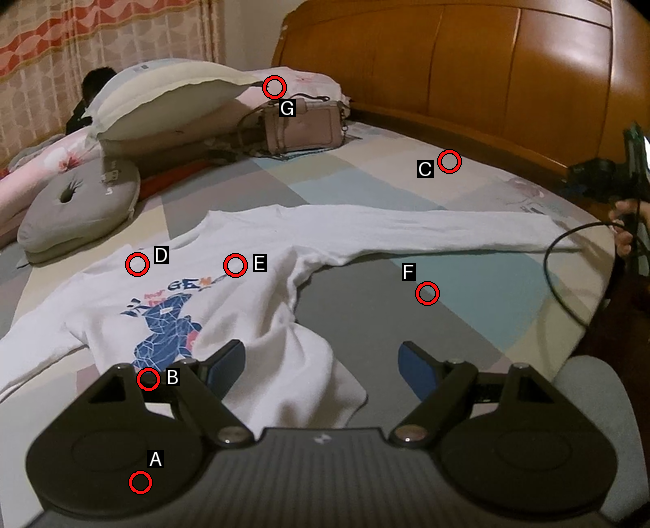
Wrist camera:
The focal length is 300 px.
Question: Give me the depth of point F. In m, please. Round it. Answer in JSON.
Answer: {"estimate_m": 0.33}

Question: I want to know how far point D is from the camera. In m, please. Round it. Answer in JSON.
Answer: {"estimate_m": 0.40}

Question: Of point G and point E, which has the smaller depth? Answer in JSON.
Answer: {"estimate": "point E"}

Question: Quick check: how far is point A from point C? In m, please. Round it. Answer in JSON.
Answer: {"estimate_m": 0.79}

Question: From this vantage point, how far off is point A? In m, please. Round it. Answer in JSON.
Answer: {"estimate_m": 0.04}

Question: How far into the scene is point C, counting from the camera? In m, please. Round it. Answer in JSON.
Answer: {"estimate_m": 0.67}

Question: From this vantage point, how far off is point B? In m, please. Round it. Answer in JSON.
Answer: {"estimate_m": 0.08}

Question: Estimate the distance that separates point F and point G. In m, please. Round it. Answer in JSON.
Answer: {"estimate_m": 0.81}

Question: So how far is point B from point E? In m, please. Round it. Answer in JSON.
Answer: {"estimate_m": 0.30}

